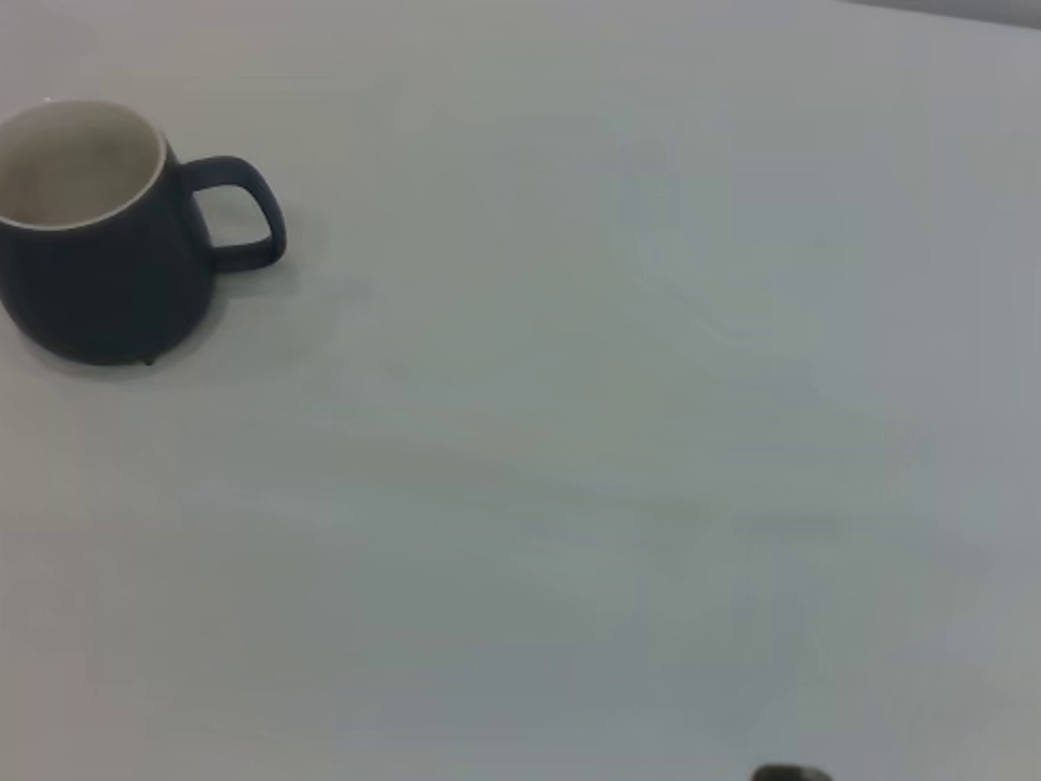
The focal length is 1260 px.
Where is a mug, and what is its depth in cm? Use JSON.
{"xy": [102, 258], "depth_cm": 50.8}
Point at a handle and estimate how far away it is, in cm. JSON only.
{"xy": [221, 171], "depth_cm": 53.7}
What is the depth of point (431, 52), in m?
0.68
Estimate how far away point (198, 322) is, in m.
0.58
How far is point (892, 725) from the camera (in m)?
0.49
